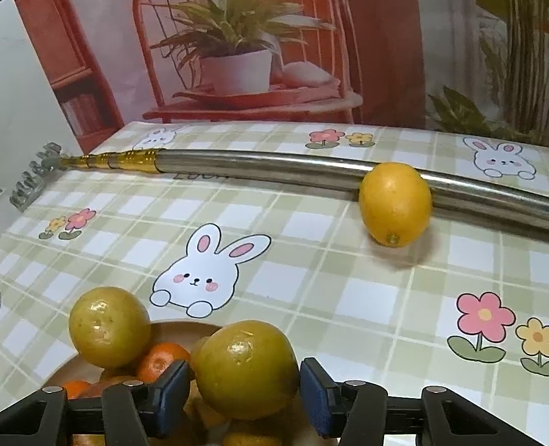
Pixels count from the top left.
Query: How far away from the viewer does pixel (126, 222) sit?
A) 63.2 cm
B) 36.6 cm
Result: B
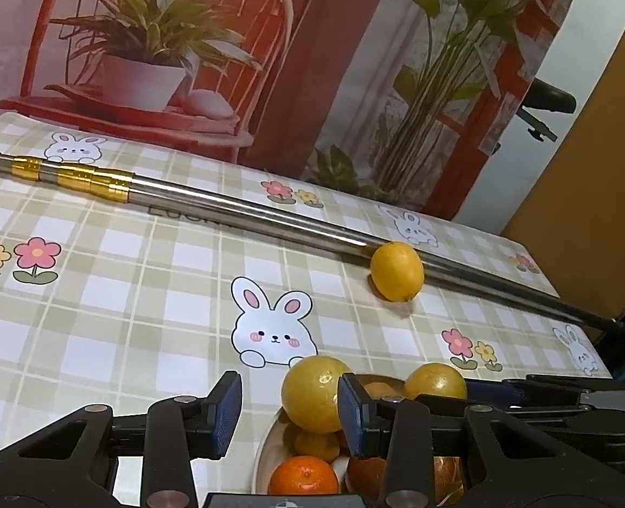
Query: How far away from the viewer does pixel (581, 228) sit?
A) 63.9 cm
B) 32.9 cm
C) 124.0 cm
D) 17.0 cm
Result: A
